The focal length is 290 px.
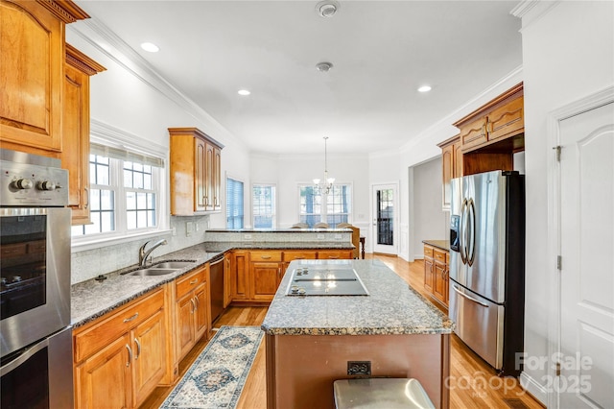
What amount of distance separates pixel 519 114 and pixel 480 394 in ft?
7.48

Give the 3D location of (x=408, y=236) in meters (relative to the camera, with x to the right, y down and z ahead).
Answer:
(2.47, 0.79, 7.07)

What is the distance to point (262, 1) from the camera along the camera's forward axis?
2057 millimetres

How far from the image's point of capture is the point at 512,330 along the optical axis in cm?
239

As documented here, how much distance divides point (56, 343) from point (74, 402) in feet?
1.23

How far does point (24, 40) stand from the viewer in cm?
127

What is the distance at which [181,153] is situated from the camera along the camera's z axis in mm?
3496

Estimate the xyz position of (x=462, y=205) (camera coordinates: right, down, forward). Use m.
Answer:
(1.55, 0.01, 2.87)

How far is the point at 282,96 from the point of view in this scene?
391 centimetres

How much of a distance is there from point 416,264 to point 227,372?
214 inches

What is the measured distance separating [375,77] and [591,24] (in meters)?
1.88

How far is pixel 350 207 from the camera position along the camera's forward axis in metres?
8.24

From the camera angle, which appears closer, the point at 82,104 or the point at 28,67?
the point at 28,67

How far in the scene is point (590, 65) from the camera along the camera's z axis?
1.72 meters

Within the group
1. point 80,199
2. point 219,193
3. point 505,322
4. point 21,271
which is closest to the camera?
point 21,271

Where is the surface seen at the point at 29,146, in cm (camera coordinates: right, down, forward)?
(-123, -26, 128)

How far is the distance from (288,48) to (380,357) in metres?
2.58

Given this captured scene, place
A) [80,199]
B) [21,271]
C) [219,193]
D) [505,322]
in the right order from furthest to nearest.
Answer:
1. [219,193]
2. [505,322]
3. [80,199]
4. [21,271]

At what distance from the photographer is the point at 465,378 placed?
7.96ft

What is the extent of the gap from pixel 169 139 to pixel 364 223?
5.91 metres

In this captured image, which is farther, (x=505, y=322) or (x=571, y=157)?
(x=505, y=322)

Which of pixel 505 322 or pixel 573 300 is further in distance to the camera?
pixel 505 322

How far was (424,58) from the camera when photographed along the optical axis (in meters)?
2.89
